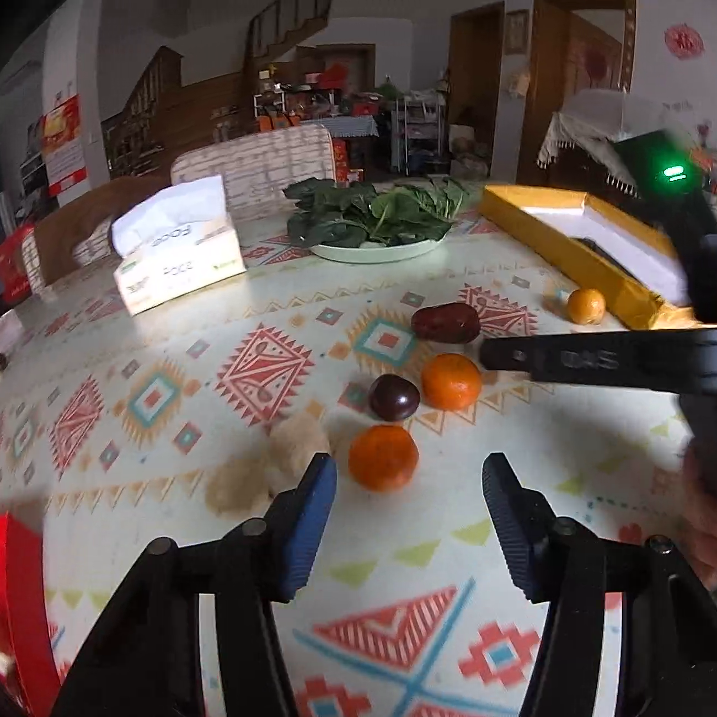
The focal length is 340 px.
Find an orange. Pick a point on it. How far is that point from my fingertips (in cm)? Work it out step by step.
Where the fingertips would meet: at (409, 460), depth ≈ 13.1 cm
Orange: at (449, 376), depth ≈ 18.6 cm
Ahead = object depth - fingertip depth = 18.6 - 13.1 = 5.5 cm
Right of the fingertips ≈ 2.2 cm
Down from the fingertips ≈ -3.2 cm
Total distance = sqrt(ahead^2 + right^2 + down^2) = sqrt(5.5^2 + 2.2^2 + (-3.2)^2) = 6.7 cm
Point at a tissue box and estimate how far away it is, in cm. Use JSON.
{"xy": [194, 255], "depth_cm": 27.0}
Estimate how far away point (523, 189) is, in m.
0.448
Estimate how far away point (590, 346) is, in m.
0.104
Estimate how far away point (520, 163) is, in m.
2.325
